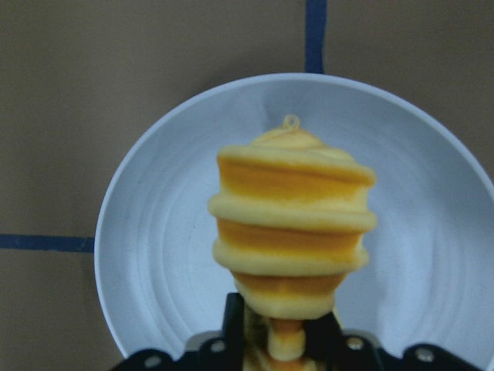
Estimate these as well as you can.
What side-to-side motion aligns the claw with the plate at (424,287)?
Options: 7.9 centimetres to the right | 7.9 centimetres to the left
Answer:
7.9 centimetres to the right
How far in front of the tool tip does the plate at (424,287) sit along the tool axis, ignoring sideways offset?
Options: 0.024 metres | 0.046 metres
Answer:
0.024 metres
